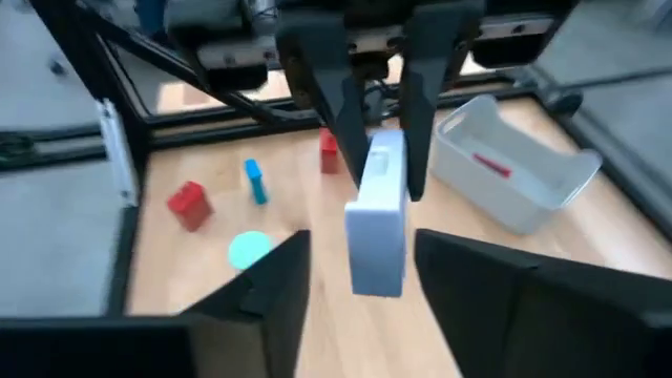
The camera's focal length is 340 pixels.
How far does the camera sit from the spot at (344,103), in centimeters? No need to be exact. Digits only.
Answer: 14
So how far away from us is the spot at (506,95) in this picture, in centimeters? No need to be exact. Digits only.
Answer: 66
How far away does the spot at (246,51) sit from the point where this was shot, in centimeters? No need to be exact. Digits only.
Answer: 17
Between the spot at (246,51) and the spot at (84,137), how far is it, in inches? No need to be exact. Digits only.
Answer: 22
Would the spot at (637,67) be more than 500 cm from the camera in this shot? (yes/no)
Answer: No
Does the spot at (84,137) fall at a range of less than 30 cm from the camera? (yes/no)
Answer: No
